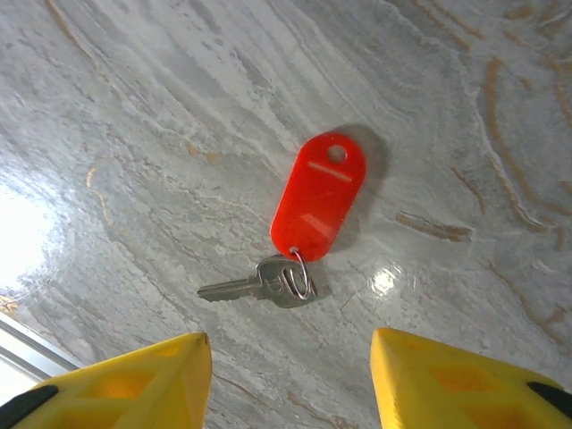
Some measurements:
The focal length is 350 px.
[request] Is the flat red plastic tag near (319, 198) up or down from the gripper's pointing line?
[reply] up
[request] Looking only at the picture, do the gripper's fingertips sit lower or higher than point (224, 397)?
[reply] higher
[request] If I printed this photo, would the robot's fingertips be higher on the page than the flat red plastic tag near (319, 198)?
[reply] no
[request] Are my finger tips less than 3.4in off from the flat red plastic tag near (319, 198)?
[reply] yes
